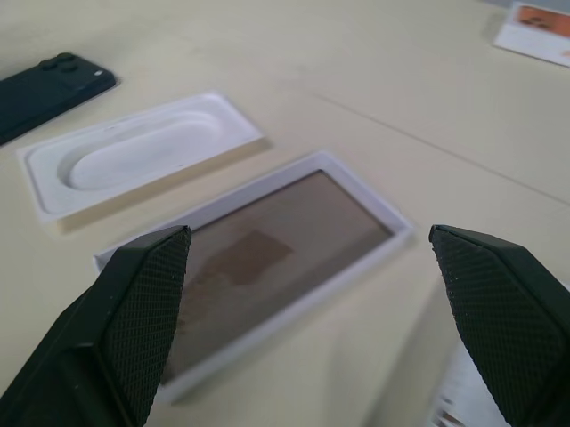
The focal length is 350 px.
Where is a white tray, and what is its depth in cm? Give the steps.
Position in the image: (80, 169)
Opposite edges: (30, 186), (242, 116)
Apparent size = sqrt((242 - 30)^2 + (186 - 116)^2) = 223 px
True size ≈ 17.3 cm
Distance = focal length * true size / apparent size = 350 * 17.3 / 223 = 27.2 cm
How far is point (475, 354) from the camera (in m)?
0.08
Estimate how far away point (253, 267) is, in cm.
21.8
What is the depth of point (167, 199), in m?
0.25
